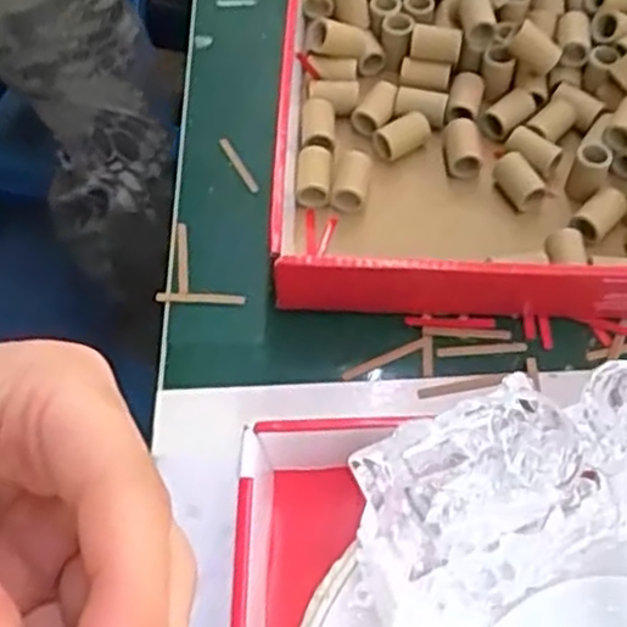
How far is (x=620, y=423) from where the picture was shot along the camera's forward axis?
20.8 centimetres

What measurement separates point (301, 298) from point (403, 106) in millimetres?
128

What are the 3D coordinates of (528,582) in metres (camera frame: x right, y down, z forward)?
(0.068, 0.085, 0.252)

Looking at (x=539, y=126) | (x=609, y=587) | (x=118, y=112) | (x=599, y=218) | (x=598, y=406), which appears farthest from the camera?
(x=118, y=112)

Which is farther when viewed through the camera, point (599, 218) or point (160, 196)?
point (160, 196)

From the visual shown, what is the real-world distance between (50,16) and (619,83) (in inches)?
22.06

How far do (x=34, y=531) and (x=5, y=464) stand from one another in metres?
0.018

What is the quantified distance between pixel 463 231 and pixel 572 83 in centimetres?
10.6

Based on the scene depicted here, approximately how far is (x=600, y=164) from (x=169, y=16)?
1130 mm

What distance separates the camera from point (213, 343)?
1.184 feet

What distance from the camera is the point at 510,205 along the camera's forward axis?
1.287 ft

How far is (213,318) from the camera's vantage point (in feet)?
1.208

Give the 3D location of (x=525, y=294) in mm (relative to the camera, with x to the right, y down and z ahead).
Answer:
(90, -8, 340)

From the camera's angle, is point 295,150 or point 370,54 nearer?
point 295,150

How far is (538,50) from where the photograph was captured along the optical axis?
0.407 m

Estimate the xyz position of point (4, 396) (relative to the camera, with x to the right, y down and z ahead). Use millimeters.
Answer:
(-65, 17, 176)

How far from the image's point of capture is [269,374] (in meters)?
0.350

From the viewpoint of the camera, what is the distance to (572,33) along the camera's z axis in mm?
413

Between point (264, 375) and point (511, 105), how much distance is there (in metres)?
0.192

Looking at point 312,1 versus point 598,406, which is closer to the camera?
point 598,406

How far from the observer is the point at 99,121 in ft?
2.497

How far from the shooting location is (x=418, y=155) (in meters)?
0.423

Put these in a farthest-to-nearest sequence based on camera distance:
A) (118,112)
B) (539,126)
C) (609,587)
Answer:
(118,112), (539,126), (609,587)
